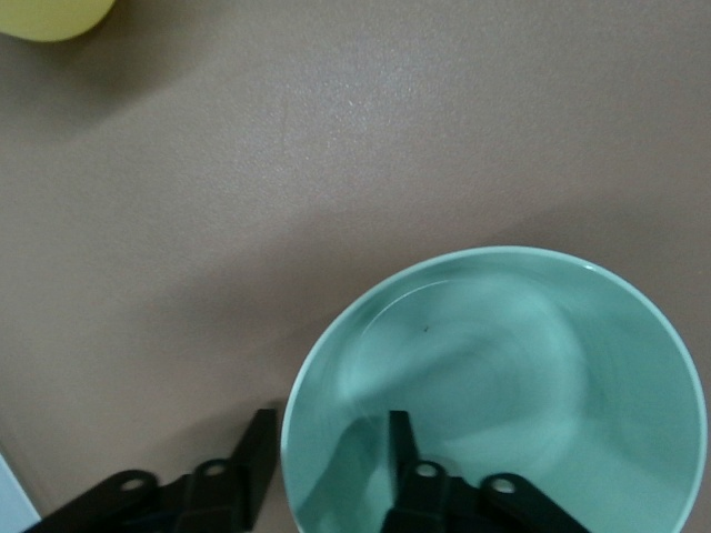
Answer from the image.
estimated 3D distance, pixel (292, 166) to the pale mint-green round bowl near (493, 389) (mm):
112
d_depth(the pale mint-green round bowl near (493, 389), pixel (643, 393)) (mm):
28
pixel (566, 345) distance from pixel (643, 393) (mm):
29
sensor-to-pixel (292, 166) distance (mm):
152
